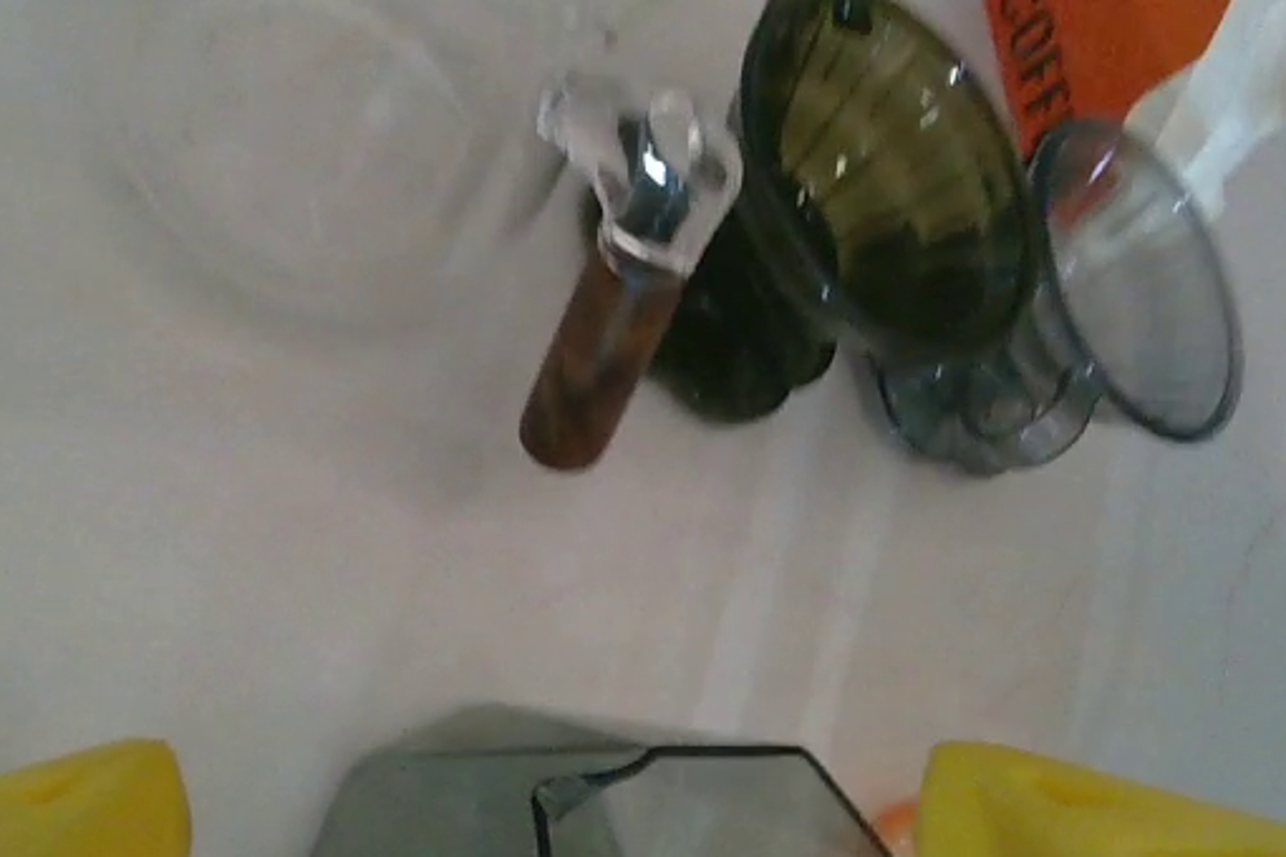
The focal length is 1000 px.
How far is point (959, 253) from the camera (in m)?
0.28
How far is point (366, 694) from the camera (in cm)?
23.1
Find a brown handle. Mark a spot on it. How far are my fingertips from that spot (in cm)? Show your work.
Where the fingertips would meet: pixel (554, 791), depth ≈ 9.4 cm
Brown handle: pixel (619, 316), depth ≈ 19.9 cm
Ahead = object depth - fingertip depth = 19.9 - 9.4 = 10.5 cm
Right of the fingertips ≈ 1.5 cm
Down from the fingertips ≈ -5.6 cm
Distance = sqrt(ahead^2 + right^2 + down^2) = sqrt(10.5^2 + 1.5^2 + (-5.6)^2) = 12.0 cm
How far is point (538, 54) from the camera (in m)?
0.31
